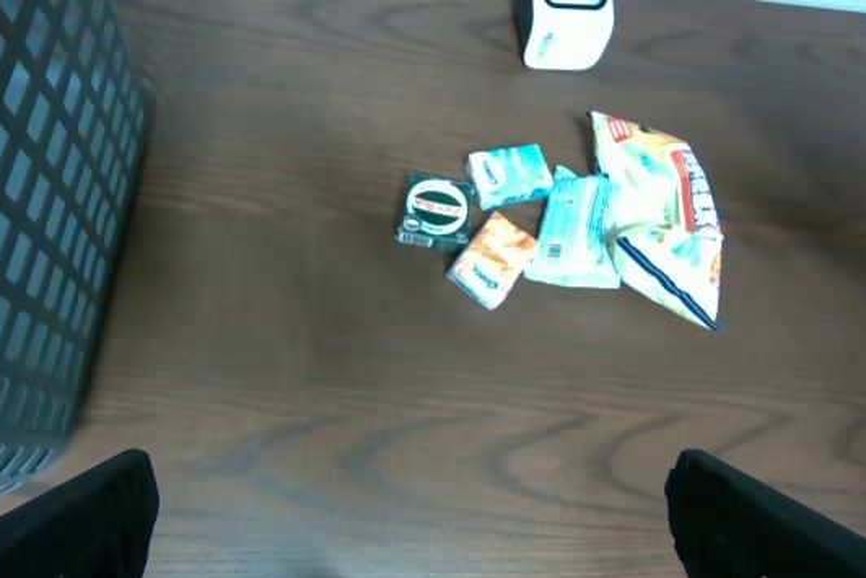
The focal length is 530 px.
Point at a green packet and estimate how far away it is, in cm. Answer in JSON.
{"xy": [438, 205], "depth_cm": 48.2}
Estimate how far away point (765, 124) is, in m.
0.602
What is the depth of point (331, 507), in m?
0.409
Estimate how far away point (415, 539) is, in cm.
40.9
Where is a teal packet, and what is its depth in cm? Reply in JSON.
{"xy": [510, 173], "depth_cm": 49.5}
